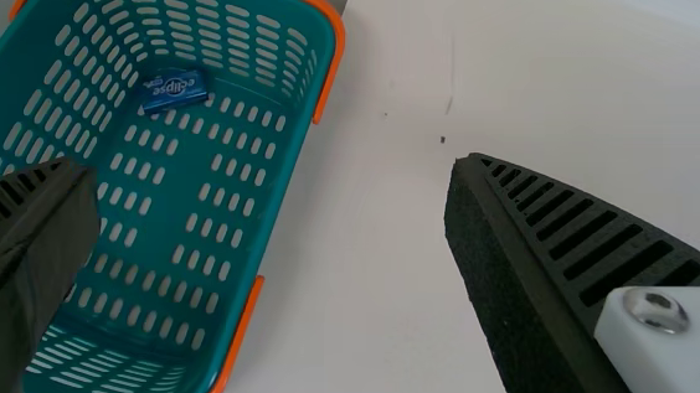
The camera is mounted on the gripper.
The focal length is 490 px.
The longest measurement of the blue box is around 7.5 cm.
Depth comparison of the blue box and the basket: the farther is the blue box.
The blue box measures 4.3 cm across.
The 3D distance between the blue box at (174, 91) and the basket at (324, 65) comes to 25.0 cm.
